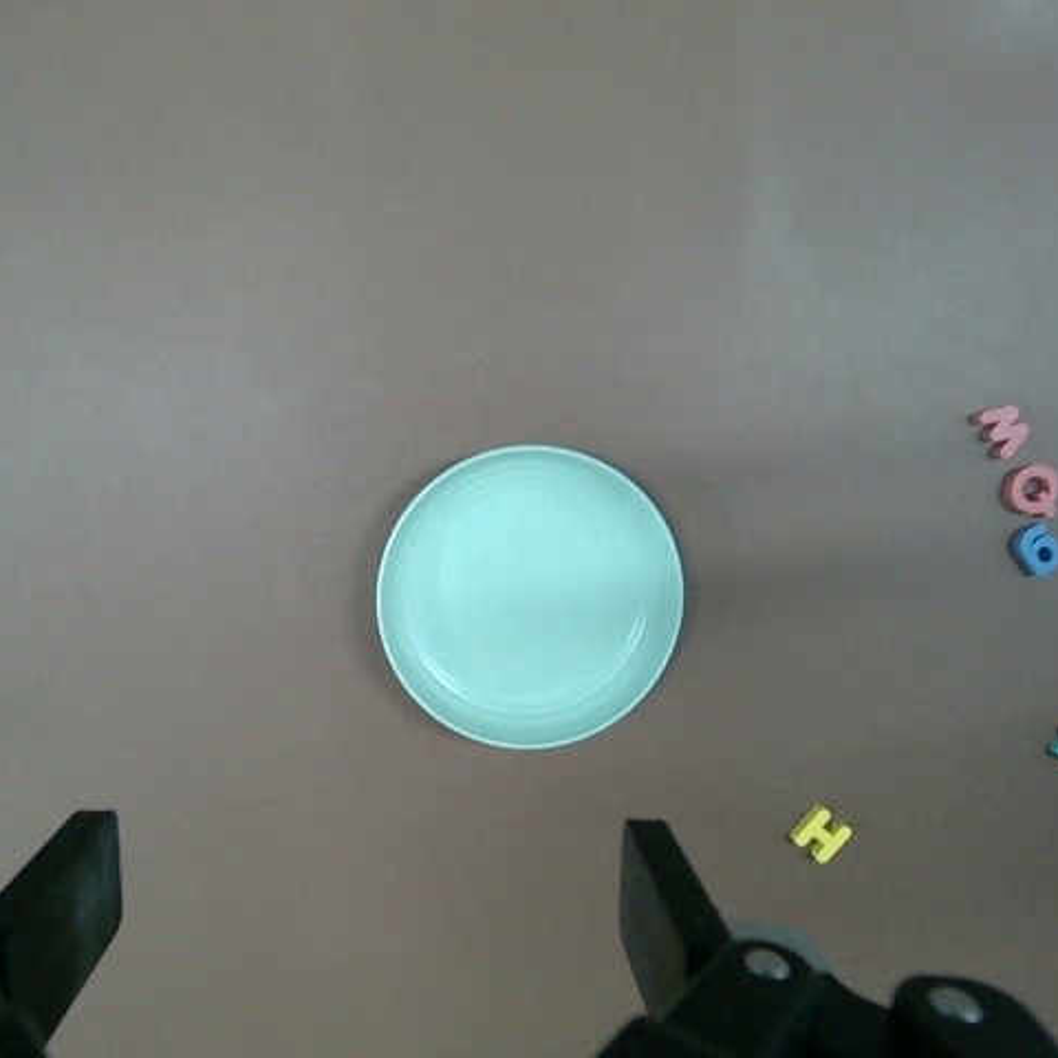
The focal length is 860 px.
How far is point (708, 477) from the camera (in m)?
0.572
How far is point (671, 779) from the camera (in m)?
0.595
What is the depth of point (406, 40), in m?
0.539
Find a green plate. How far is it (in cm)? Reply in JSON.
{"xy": [530, 596], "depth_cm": 57.4}
